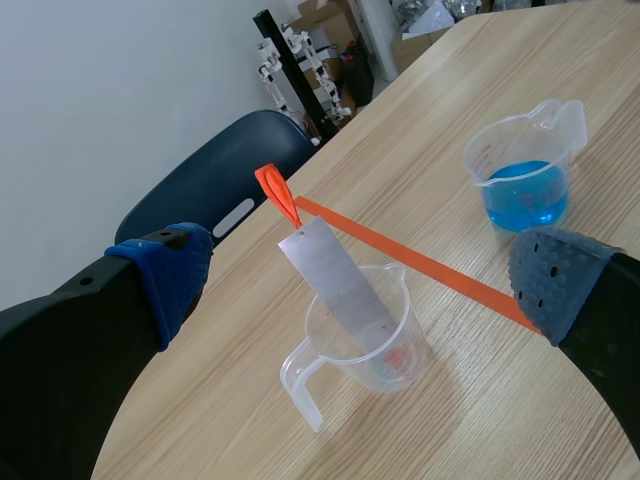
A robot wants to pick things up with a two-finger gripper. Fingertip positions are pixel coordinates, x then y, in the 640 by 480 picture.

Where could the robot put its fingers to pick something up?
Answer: [[272, 239], [298, 179]]

